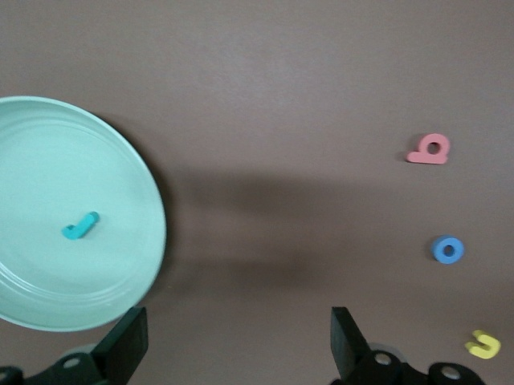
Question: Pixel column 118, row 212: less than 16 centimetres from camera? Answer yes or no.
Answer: No

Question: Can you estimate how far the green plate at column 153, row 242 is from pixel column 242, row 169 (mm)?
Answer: About 95 millimetres

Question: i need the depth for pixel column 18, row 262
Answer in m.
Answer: About 0.28 metres

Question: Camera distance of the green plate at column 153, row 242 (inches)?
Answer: About 10 inches

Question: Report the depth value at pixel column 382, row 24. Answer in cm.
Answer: About 24 centimetres

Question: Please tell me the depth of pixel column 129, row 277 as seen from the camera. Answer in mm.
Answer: About 272 millimetres

